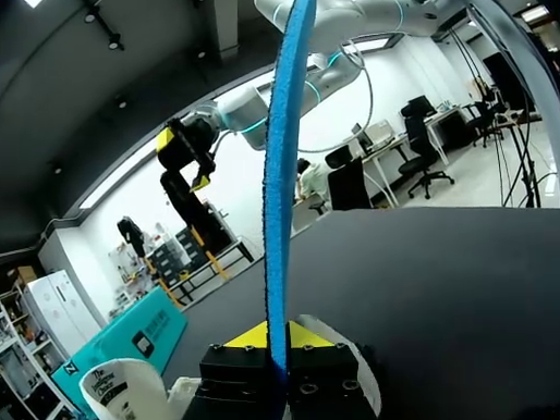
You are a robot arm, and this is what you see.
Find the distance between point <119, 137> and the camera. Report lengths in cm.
261.6 centimeters
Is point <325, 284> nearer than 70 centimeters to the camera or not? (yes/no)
yes
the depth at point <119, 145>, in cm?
262.8 centimeters
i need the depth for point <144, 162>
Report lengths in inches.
118.6 inches
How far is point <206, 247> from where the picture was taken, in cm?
241.4 centimeters
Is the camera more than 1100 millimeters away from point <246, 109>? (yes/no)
no
